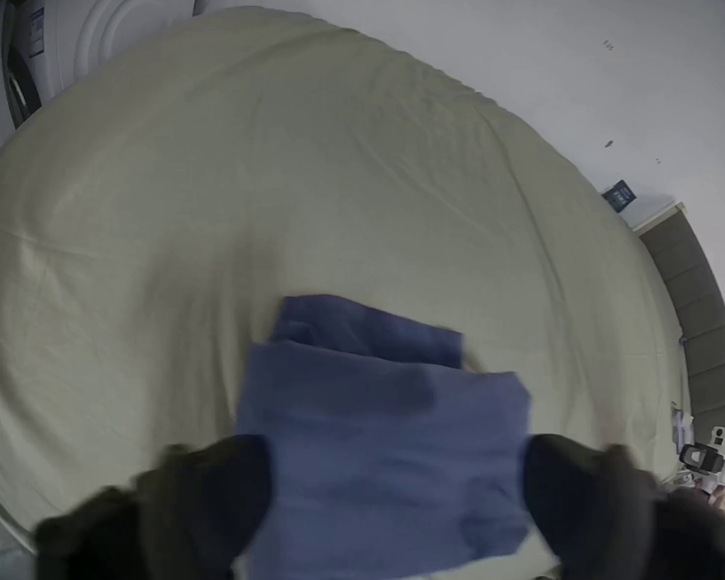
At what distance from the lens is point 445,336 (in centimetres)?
23.1

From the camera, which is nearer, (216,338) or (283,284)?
(216,338)

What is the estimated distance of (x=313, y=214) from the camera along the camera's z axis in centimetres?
24.1

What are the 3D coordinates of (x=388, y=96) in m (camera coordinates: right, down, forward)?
(0.033, -0.326, 0.395)

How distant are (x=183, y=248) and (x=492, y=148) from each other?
53.1 centimetres

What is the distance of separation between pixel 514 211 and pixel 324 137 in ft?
0.977

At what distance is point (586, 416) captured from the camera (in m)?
0.268

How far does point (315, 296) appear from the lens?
0.668 feet

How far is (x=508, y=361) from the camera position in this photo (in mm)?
254

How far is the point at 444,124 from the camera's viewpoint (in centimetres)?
42.3

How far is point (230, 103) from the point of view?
0.265m

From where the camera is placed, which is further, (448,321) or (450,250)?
(450,250)

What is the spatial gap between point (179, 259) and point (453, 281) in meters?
0.245

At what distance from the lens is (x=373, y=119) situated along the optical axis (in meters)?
0.343

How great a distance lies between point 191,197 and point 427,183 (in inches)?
10.18

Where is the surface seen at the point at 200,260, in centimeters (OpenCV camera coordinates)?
(-12.1, -2.3, 18.8)

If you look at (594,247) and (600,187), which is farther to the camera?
(600,187)

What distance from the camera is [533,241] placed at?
0.368 m

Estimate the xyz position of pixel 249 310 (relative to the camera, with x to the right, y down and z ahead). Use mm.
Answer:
(-80, 13, 188)

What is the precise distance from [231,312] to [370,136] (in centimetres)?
27.0

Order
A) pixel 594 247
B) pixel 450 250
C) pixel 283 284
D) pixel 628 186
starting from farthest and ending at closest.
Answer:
pixel 628 186 → pixel 594 247 → pixel 450 250 → pixel 283 284

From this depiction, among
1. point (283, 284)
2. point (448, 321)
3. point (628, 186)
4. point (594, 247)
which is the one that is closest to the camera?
point (283, 284)

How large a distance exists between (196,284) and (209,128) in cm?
18.3
